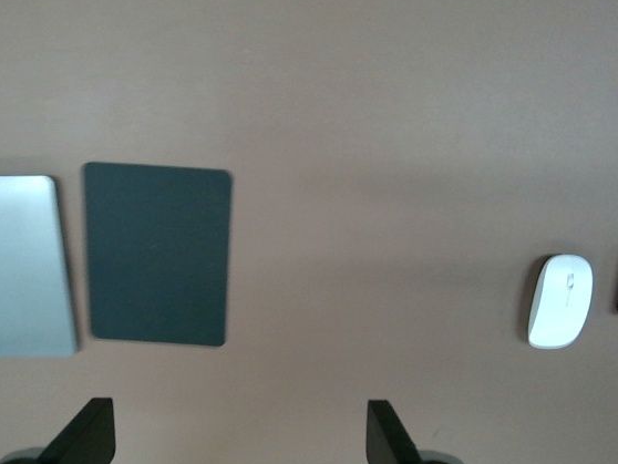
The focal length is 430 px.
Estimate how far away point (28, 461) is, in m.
0.11
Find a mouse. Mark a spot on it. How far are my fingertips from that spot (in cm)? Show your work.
Where the fingertips would meet: at (240, 422), depth: about 16.4 cm
Mouse: at (559, 301), depth: about 47.6 cm
Forward = object depth - fingertip depth = 47.6 - 16.4 = 31.2 cm
Right of the fingertips: about 33.8 cm
Down from the fingertips: about -1.6 cm
Straight-line distance = sqrt(forward^2 + right^2 + down^2) = sqrt(31.2^2 + 33.8^2 + (-1.6)^2) = 46.0 cm
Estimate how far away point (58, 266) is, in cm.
47.7
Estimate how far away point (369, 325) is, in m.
0.51
